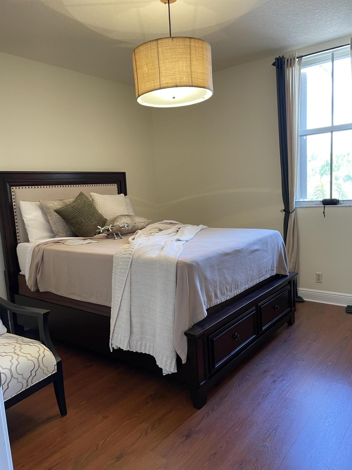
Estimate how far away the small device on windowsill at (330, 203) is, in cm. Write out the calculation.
Edges: (323, 214), (338, 199)
Physical span ≈ 23.3 cm
Span in pixels = sqrt((338 - 323)^2 + (214 - 199)^2) = 21 px
Focal length ≈ 350 px
Distance from the camera = focal length * physical span / span in pixels = 350 * 23.3 / 21 = 388.3 cm
